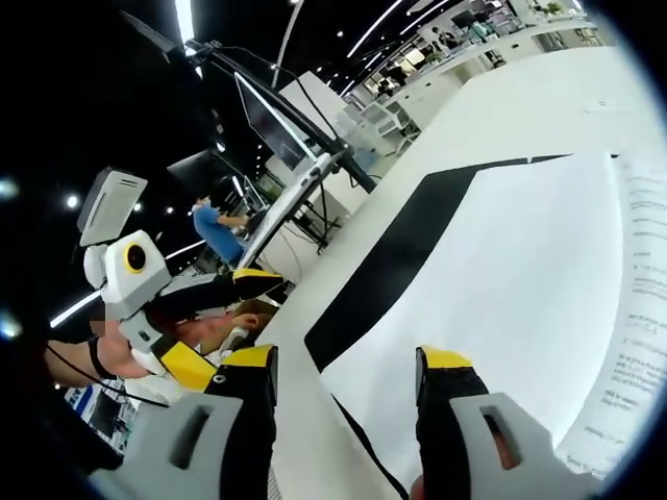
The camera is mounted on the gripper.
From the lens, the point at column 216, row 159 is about 130.1 cm away.
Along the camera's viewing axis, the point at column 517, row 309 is 10.4 cm out.
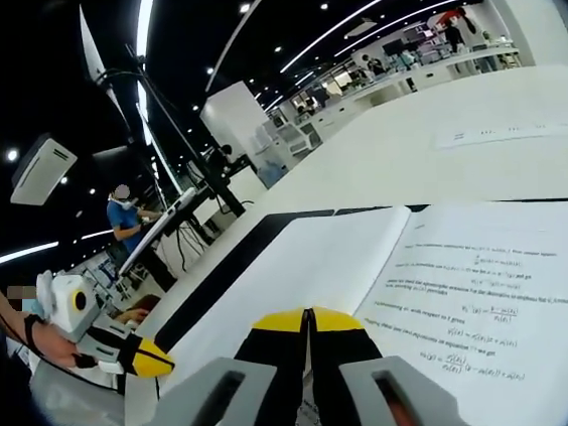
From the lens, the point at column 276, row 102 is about 512.8 cm away.
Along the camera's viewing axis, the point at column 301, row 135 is 298.3 cm out.
